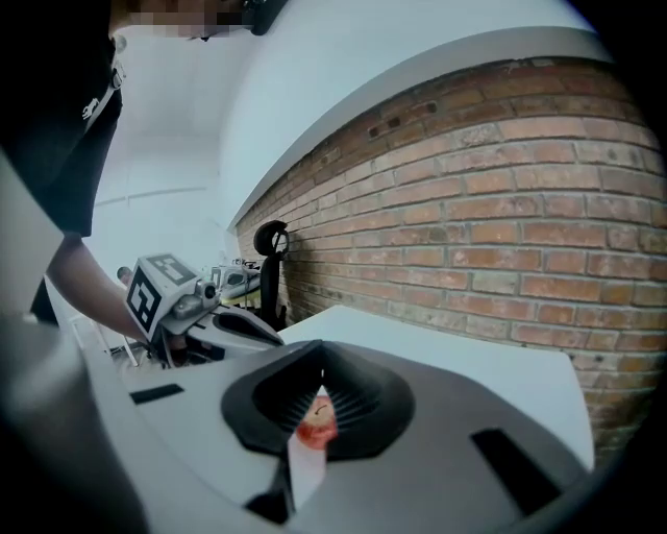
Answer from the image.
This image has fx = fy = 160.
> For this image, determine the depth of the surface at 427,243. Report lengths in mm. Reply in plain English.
The camera is separated from the surface at 427,243 by 378 millimeters.
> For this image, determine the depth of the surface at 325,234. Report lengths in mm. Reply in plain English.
The camera is separated from the surface at 325,234 by 671 millimeters.
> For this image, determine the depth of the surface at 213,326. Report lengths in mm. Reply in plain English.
The camera is separated from the surface at 213,326 by 148 millimeters.
